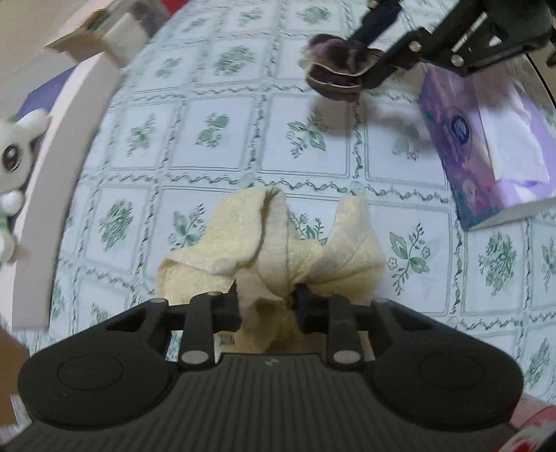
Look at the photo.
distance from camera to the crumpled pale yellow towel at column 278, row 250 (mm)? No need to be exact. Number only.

141

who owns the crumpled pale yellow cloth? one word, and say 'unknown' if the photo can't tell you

unknown

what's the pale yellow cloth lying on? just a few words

a white surface with a leafy tile pattern

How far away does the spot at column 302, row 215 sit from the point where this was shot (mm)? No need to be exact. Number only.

190

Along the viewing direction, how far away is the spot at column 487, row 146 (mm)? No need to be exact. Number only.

118

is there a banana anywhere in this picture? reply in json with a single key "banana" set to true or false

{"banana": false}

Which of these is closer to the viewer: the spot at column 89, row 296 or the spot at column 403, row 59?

spot at column 403, row 59

